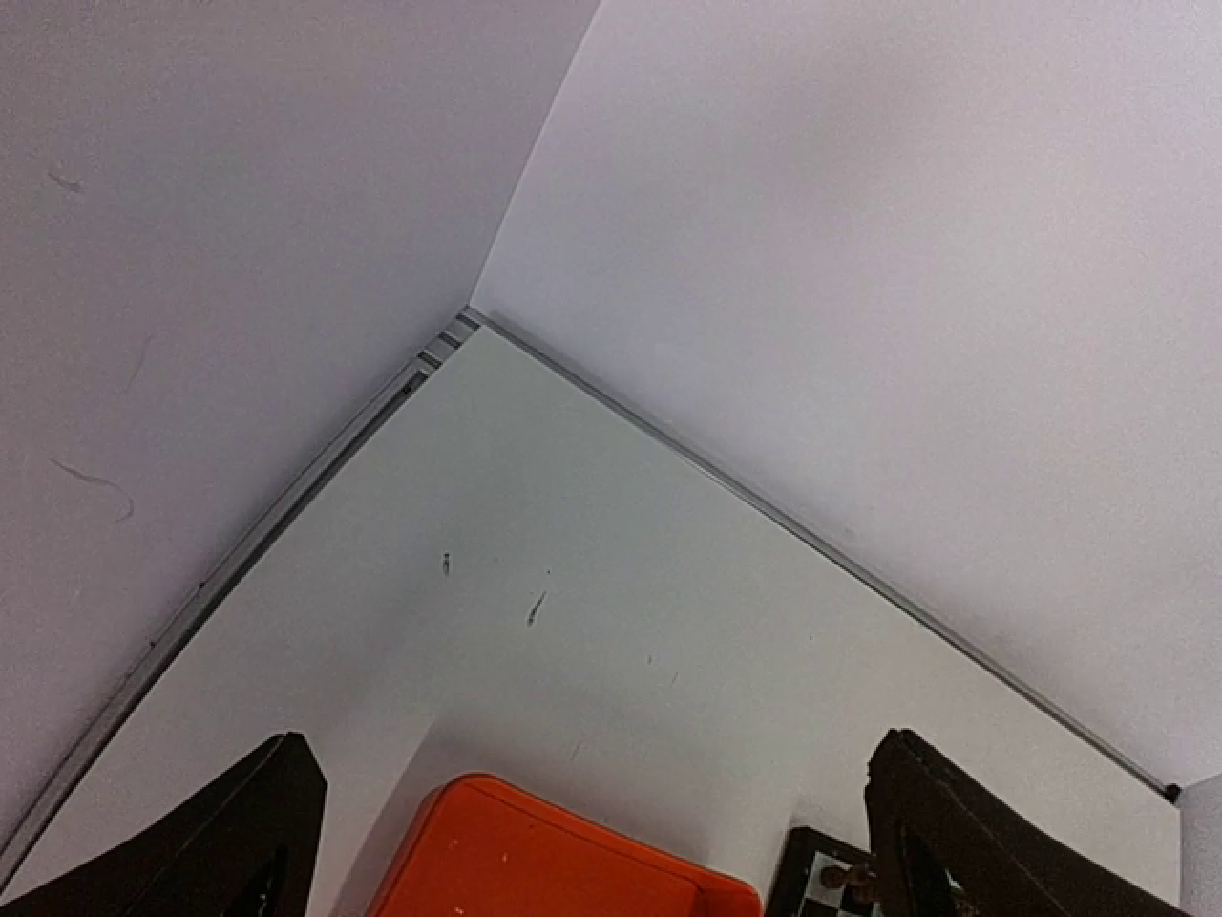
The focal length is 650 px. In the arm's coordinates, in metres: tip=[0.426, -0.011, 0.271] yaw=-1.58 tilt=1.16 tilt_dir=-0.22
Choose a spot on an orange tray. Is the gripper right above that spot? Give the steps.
Orange tray: pixel (489, 851)
Going straight down, the gripper lands at: (369, 840)
Gap right in the image ≈ 0.064 m
Gap up in the image ≈ 0.002 m
Image right, in the arm's axes = (cos(yaw), sin(yaw)) = (cos(-1.58), sin(-1.58)) = (-0.009, -1.000)
Image up, in the arm's axes = (-sin(yaw), cos(yaw)) = (1.000, -0.009)
Move = gap right × image right + gap up × image up = 0.064 × (-0.009, -1.000) + 0.002 × (1.000, -0.009) = (0.001, -0.064) m
New position = tip + move = (0.426, -0.011) + (0.001, -0.064) = (0.427, -0.075) m
Distance to move = √(0.001² + (-0.064)²) = 0.064 m
Lined up (within 0.02 m)? 0.064 ≥ 0.02, so no
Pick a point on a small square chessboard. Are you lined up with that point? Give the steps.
Small square chessboard: pixel (812, 849)
Going straight down, the gripper lands at: (369, 840)
Gap right in the image ≈ 0.275 m
Gap up in the image ≈ -0.001 m
Image right, in the arm's axes = (cos(yaw), sin(yaw)) = (cos(-1.58), sin(-1.58)) = (-0.009, -1.000)
Image up, in the arm's axes = (-sin(yaw), cos(yaw)) = (1.000, -0.009)
Move = gap right × image right + gap up × image up = 0.275 × (-0.009, -1.000) + (-0.001) × (1.000, -0.009) = (-0.003, -0.275) m
New position = tip + move = (0.426, -0.011) + (-0.003, -0.275) = (0.423, -0.286) m
Distance to move = √((-0.003)² + (-0.275)²) = 0.275 m
Lined up (within 0.02 m)? 0.275 ≥ 0.02, so no
